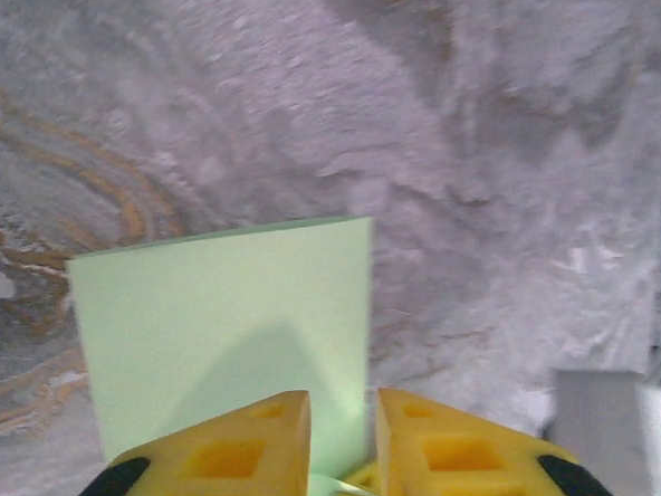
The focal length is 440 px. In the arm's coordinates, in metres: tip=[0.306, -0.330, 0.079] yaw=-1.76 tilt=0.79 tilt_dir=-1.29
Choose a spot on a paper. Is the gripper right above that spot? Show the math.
Paper: at (218, 315)
Spot straight below the gripper: (210, 341)
Gap right in the picture: about 0.003 m
Gap up in the picture: about 0.008 m
Picture right, in the arm's axes = (cos(yaw), sin(yaw)) = (cos(-1.76), sin(-1.76)) = (-0.188, -0.982)
Picture up, in the arm's axes = (-sin(yaw), cos(yaw)) = (0.982, -0.188)
Move = gap right * picture right + gap up * picture up = 0.003 * (-0.188, -0.982) + 0.008 * (0.982, -0.188) = (0.007, -0.004) m
Target = tip + move = (0.306, -0.330) + (0.007, -0.004) = (0.313, -0.334) m
Length of the move = sqrt(0.007^2 + (-0.004)^2) = 0.008 m
Lined up (within 0.02 m)? 0.008 < 0.02, so yes
